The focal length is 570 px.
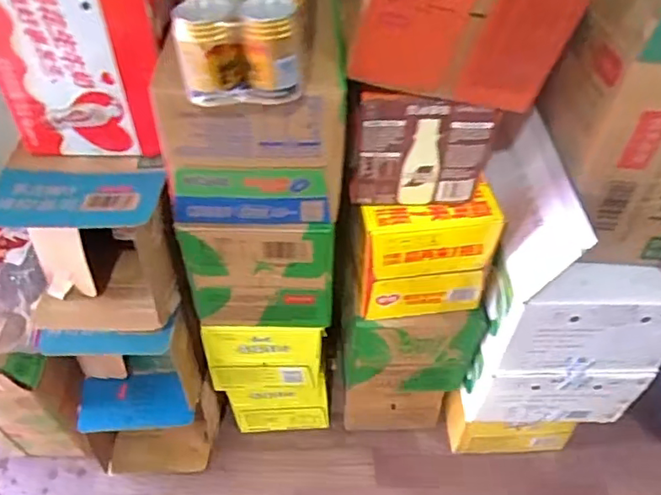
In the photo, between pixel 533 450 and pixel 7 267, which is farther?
pixel 533 450

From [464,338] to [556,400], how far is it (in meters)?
0.204

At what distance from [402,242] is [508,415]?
1.577ft

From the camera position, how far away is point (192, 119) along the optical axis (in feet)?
2.184

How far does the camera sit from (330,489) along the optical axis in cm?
124.4

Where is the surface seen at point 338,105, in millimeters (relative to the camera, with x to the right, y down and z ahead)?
(10, -167, 671)

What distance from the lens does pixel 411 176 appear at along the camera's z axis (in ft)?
2.625

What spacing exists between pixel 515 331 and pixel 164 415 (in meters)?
0.671

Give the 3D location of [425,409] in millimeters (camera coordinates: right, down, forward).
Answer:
(218, 371, 1309)

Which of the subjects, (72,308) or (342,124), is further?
(72,308)

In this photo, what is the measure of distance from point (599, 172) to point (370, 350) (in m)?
0.476

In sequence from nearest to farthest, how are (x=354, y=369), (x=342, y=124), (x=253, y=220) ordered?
(x=342, y=124) < (x=253, y=220) < (x=354, y=369)

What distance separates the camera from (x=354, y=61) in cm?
68.8

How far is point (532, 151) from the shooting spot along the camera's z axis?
0.960m

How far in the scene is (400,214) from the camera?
2.738 feet

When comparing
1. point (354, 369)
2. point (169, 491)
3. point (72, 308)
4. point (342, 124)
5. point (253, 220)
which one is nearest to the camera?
point (342, 124)

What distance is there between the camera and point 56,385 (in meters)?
1.092

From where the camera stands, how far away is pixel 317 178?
2.415 ft

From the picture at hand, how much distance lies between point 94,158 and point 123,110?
0.329 ft

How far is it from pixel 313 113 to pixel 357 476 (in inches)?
35.08

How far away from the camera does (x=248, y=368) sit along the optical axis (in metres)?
1.061

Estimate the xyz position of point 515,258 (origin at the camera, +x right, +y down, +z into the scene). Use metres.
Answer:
(0.288, 0.016, 0.889)
